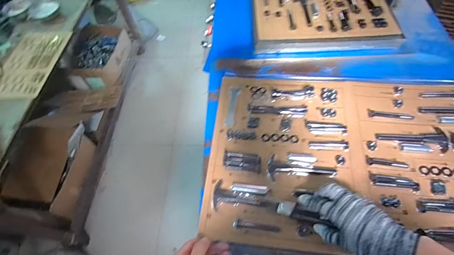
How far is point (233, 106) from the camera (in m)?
0.613
